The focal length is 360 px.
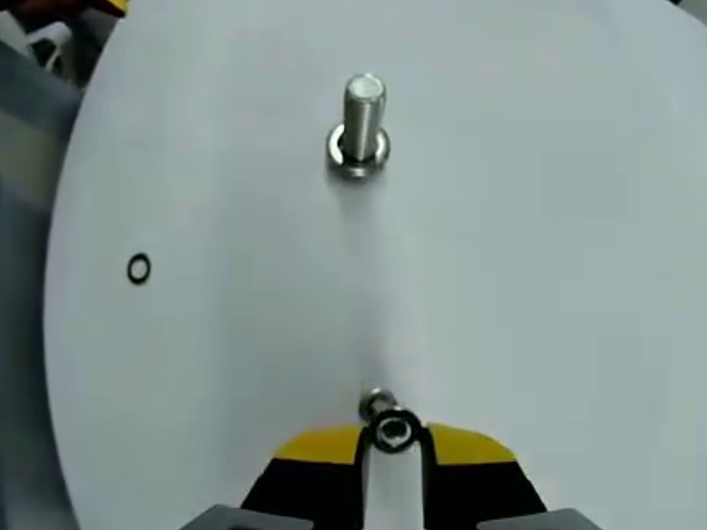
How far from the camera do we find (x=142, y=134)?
0.216 meters

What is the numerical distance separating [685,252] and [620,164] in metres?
0.098

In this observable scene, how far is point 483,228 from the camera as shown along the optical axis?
20.7 cm

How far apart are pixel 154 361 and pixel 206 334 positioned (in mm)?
38

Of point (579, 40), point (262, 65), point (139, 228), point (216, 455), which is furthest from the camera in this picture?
point (579, 40)

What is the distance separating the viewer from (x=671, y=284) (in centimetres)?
20.4

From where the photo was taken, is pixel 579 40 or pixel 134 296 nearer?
pixel 134 296

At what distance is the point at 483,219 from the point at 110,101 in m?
0.297

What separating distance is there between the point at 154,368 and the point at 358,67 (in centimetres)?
23.8

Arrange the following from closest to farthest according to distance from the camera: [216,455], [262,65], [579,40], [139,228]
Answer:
[216,455] < [139,228] < [262,65] < [579,40]

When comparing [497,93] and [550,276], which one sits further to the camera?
[497,93]

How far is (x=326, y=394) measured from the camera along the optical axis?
182 mm

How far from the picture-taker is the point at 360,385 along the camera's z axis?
183mm

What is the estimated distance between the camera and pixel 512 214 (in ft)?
0.689

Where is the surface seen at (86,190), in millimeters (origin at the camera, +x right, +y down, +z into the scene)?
(-192, -53, 205)

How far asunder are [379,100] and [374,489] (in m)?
0.196

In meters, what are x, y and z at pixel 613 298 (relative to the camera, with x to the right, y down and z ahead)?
(0.175, 0.022, 0.199)

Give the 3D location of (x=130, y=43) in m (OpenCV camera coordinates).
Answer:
(-0.209, -0.202, 0.241)

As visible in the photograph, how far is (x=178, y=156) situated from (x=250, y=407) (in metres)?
0.162

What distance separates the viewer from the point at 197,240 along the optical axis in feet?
0.653

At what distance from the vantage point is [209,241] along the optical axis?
0.199 m

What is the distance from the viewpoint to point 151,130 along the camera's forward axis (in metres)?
0.217

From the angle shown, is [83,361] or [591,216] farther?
[591,216]
